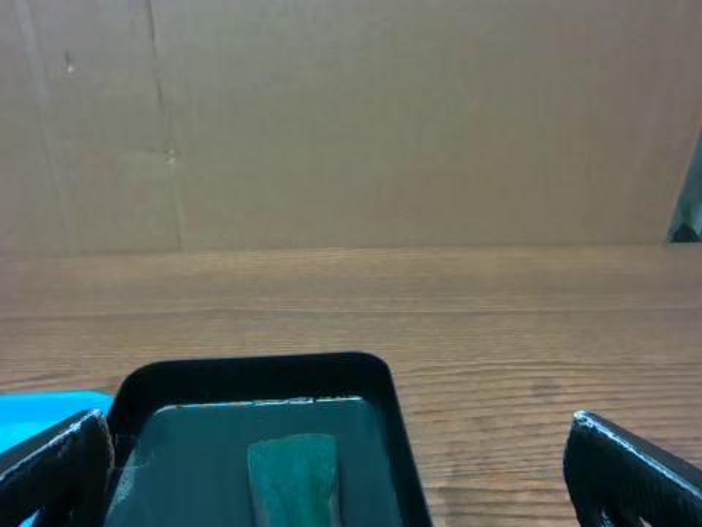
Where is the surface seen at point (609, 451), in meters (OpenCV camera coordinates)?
(0.044, 0.032, 0.082)

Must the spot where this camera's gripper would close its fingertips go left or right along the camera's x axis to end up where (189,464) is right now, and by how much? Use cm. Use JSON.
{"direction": "left", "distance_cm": 10.3}

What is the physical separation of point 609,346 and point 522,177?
0.857ft

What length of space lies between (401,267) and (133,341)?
1.029ft

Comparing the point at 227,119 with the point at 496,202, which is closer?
the point at 227,119

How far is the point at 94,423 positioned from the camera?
89mm

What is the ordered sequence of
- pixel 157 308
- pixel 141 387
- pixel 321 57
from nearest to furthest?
1. pixel 141 387
2. pixel 157 308
3. pixel 321 57

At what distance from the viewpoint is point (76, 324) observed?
0.461 meters

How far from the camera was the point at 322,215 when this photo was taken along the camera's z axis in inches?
24.57

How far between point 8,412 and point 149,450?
0.119 meters

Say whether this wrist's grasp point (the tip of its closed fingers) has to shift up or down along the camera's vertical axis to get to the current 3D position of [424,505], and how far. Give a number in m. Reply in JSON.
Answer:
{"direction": "down", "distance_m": 0.092}

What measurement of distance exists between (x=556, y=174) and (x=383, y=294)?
11.58 inches

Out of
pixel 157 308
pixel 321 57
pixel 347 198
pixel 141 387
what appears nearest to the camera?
pixel 141 387

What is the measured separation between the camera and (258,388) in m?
0.358

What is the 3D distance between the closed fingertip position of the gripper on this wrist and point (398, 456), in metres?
0.222

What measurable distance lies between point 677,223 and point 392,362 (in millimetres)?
532

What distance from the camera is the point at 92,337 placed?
1.456 feet

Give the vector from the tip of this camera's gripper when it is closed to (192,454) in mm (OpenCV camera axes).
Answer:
(-103, 94, 220)

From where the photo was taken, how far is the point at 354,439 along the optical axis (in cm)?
33.0

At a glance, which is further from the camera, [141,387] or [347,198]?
[347,198]

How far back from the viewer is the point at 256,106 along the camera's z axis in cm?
56.0

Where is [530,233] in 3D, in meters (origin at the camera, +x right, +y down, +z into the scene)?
(0.246, -0.041, 0.660)

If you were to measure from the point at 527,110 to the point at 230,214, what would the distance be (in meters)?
0.395

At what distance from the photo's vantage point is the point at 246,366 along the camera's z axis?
350 millimetres

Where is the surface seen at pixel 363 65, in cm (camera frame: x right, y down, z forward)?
(1.4, -23.1, 55.1)

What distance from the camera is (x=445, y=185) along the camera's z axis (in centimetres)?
62.0

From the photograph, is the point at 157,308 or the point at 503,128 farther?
the point at 503,128
